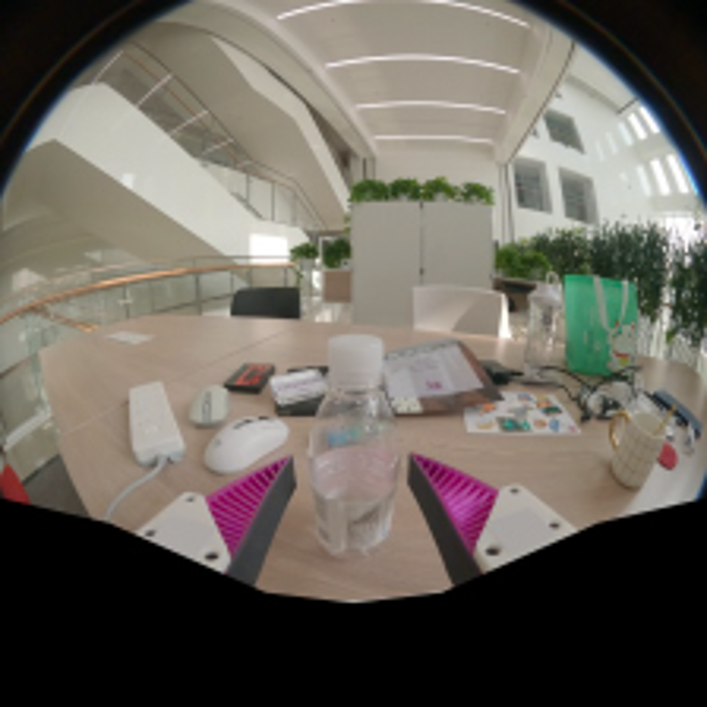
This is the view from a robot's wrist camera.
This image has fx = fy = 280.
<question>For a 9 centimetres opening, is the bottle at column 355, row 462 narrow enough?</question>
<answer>yes</answer>
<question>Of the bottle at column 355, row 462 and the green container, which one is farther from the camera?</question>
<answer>the green container</answer>
